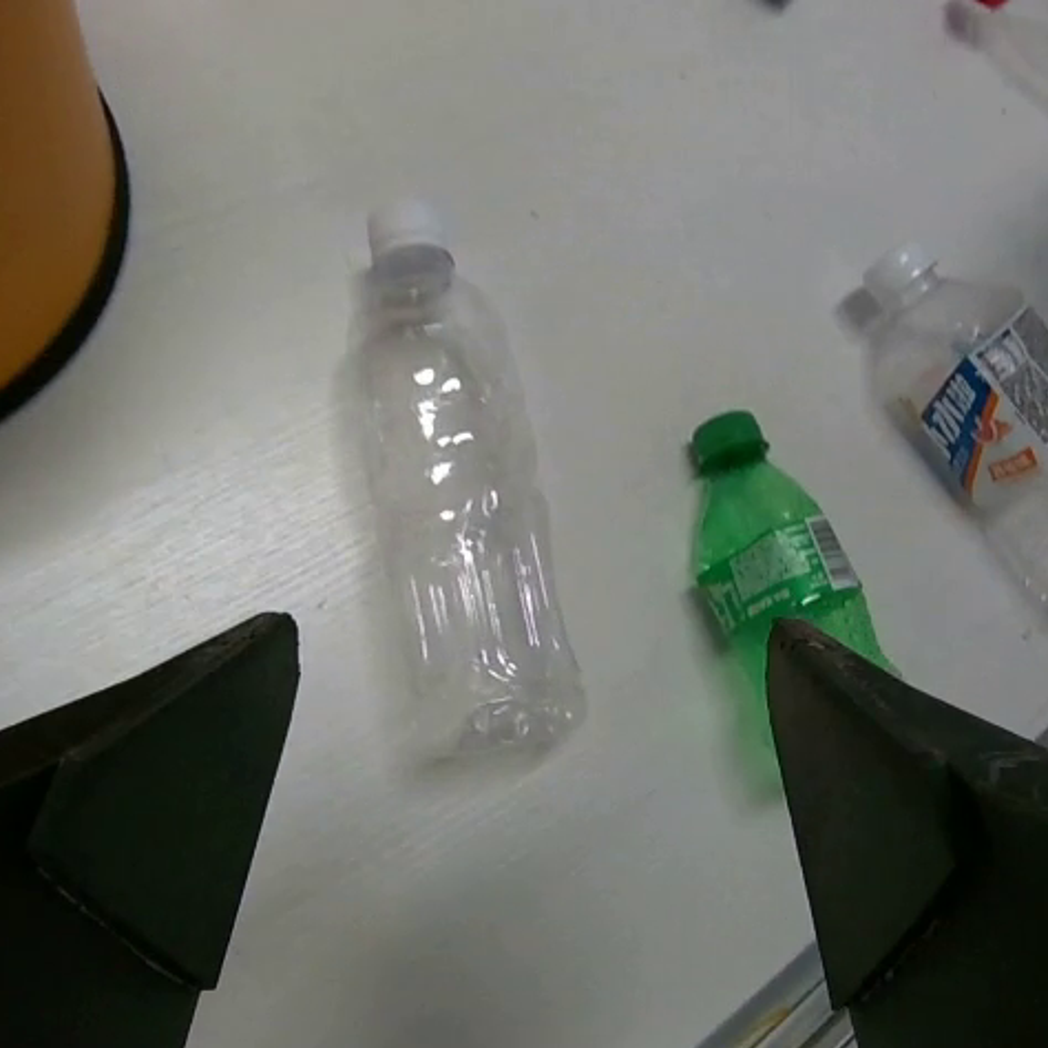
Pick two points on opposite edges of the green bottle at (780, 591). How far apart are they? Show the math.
Physical size ~ 5.8 cm
Edges: (713, 610), (854, 572)
Size in pixels = sqrt((854 - 713)**2 + (610 - 572)**2) = 146 px
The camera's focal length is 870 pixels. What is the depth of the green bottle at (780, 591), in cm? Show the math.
Distance from the camera = focal length * physical size / size in pixels = 870 * 5.8 / 146 = 34.6 cm
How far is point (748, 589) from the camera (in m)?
0.35
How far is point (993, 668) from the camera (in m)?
0.43
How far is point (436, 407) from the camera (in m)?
0.36
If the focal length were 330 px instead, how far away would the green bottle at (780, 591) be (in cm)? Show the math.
Distance from the camera = focal length * physical size / size in pixels = 330 * 5.8 / 146 = 13.1 cm
